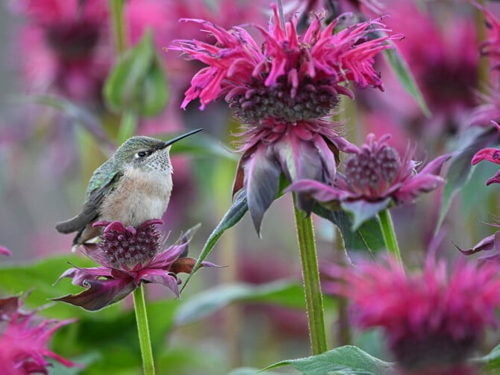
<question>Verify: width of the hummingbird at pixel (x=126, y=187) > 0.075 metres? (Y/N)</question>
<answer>N</answer>
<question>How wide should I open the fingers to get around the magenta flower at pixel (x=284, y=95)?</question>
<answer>My estimate is 0.072 metres.</answer>
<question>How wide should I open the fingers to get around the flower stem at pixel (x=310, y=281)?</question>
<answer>I'd say 0.005 metres.</answer>
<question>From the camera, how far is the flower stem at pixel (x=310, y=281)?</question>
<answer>I'd say 0.459 metres.</answer>
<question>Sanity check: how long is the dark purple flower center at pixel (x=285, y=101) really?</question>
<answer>It's 0.038 metres long.</answer>
